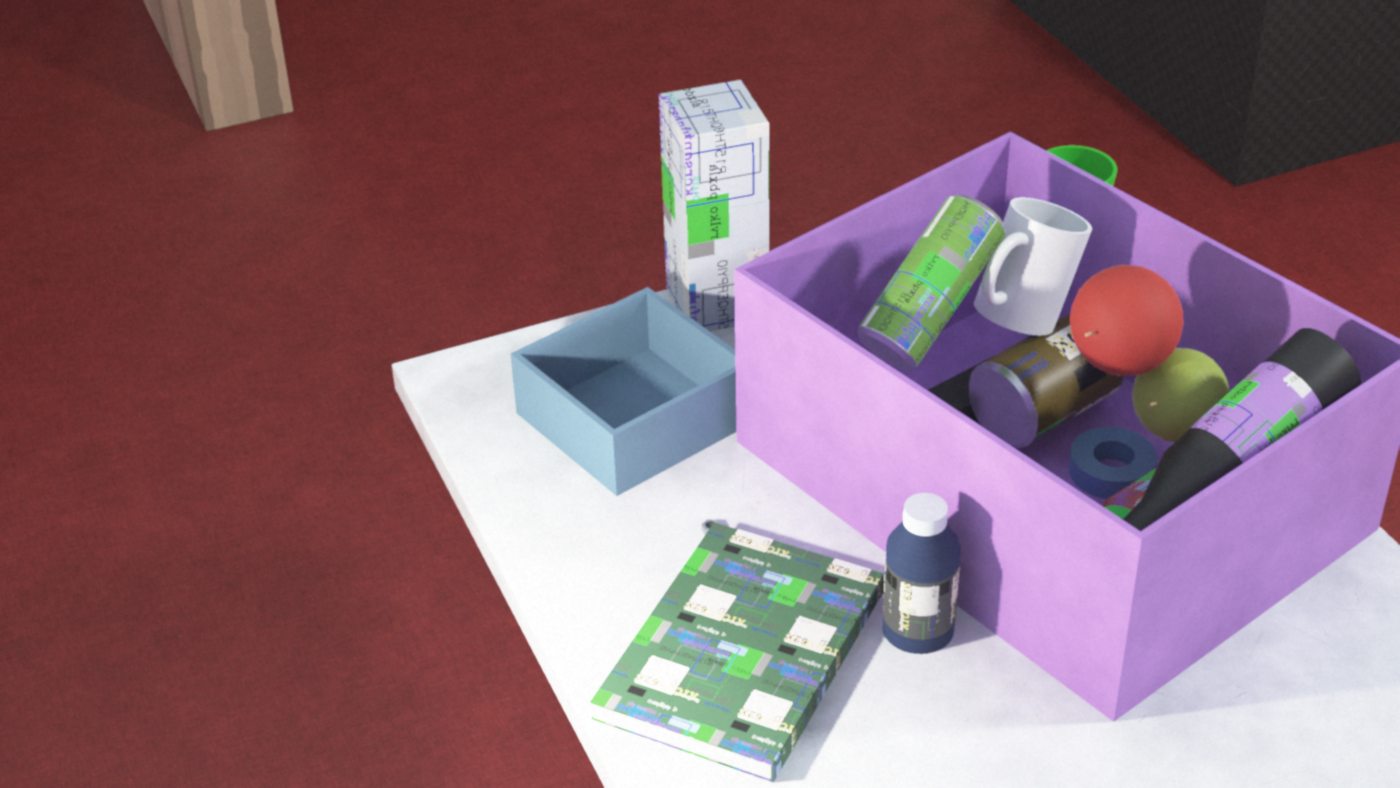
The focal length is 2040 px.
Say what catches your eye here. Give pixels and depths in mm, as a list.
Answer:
- bin [626, 384]: 1704 mm
- mug [1032, 266]: 1574 mm

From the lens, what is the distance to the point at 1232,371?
1.593 meters

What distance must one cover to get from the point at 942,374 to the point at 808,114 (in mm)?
1764

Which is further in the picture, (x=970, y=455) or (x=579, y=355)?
(x=579, y=355)

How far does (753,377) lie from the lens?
1585mm

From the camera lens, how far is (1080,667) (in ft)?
4.611

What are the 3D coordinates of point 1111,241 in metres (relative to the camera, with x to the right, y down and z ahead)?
(0.331, -0.123, 1.639)

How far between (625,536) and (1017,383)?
1.066ft

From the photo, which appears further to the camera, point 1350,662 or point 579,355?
point 579,355

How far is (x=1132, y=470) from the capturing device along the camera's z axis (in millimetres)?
1575

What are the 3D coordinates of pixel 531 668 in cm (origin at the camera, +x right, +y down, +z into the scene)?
(-20.0, 32.6, 242.1)

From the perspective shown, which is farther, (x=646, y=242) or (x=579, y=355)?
(x=646, y=242)

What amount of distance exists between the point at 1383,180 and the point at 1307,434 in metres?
1.981

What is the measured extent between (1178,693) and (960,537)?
0.608 feet

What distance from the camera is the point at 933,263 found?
1528 mm

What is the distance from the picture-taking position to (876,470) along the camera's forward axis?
1503 millimetres

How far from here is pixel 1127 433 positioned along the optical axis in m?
1.610

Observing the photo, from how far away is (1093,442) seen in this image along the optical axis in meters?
1.602
